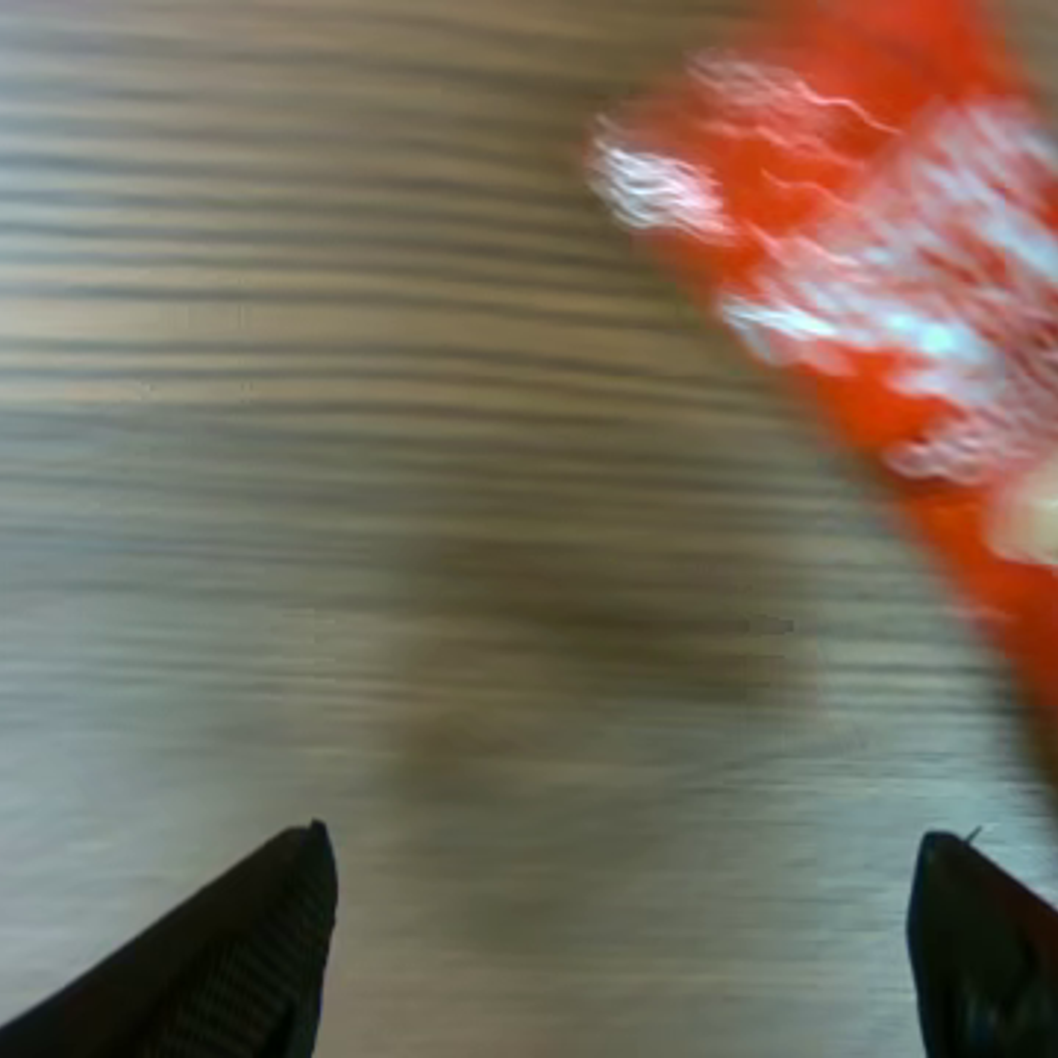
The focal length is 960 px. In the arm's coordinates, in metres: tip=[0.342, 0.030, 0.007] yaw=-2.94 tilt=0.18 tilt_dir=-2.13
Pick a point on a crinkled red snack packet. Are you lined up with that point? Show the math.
Crinkled red snack packet: at (836, 174)
Where the gripper would land: (601, 786)
Offset right in the picture ≈ 0.021 m
Offset up in the picture ≈ 0.066 m
Picture right, in the arm's axes = (cos(yaw), sin(yaw)) = (cos(-2.94), sin(-2.94)) = (-0.980, -0.200)
Picture up, in the arm's axes = (-sin(yaw), cos(yaw)) = (0.200, -0.980)
Move = offset right × picture right + offset up × picture up = 0.021 × (-0.980, -0.200) + 0.066 × (0.200, -0.980) = (-0.007, -0.069) m
New position = tip + move = (0.342, 0.030) + (-0.007, -0.069) = (0.335, -0.039) m
Distance to move = √((-0.007)² + (-0.069)²) = 0.069 m
Lined up (within 0.02 m)? 0.069 ≥ 0.02, so no
